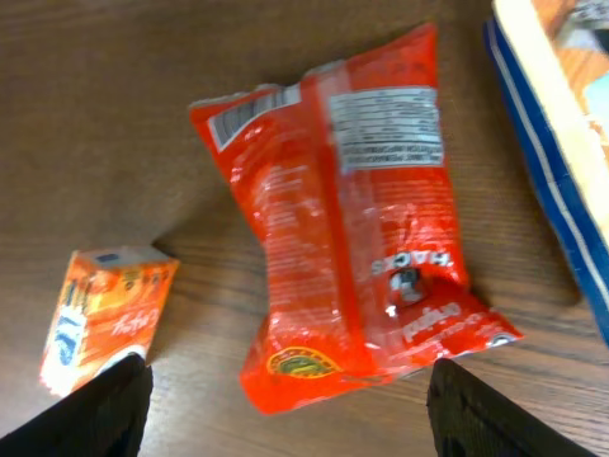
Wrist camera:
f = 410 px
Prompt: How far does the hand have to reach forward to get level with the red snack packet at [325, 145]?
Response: about 78 mm

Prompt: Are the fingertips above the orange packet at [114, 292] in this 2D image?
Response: no

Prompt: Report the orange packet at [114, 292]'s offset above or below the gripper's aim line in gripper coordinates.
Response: 38 mm down

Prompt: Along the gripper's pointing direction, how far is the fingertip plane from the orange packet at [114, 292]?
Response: about 92 mm

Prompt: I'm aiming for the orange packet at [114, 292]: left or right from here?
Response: left

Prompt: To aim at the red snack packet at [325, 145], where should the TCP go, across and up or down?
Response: 14 mm to the right; 36 mm up

